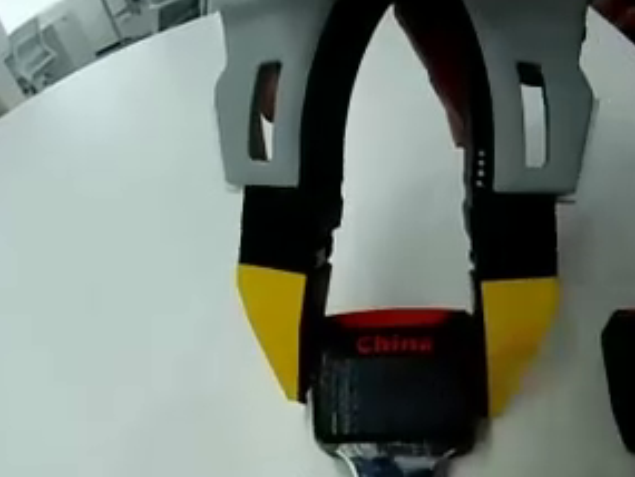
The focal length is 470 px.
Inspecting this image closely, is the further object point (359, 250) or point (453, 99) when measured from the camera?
point (359, 250)

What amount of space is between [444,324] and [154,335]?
12.8 centimetres

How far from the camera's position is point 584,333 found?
151 mm

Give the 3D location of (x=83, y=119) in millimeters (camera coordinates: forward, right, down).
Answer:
(449, -244, -141)

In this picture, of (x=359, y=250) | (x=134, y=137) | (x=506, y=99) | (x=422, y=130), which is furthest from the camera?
(x=134, y=137)

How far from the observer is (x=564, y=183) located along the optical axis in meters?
0.11

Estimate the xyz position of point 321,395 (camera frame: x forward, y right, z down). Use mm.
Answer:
(135, 1, 46)

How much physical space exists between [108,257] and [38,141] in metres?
0.32

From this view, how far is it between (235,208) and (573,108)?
177mm

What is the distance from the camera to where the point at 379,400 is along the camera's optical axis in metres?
0.13

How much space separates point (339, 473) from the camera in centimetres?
13.7

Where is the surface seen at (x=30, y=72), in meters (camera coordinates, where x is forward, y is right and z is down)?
(3.117, -2.253, -1.496)

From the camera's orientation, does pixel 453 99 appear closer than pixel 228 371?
Yes

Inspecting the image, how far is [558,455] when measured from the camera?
12.3 centimetres

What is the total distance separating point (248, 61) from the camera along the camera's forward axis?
12.3cm

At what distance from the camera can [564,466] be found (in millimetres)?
120

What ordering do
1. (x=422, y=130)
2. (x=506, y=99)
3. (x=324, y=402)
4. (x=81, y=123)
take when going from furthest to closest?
(x=81, y=123) > (x=422, y=130) > (x=324, y=402) > (x=506, y=99)

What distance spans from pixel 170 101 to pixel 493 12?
33.5cm

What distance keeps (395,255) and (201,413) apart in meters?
0.10

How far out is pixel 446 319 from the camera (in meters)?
0.14

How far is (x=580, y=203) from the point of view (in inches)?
7.79

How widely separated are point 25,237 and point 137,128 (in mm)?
124

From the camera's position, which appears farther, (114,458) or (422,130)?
(422,130)
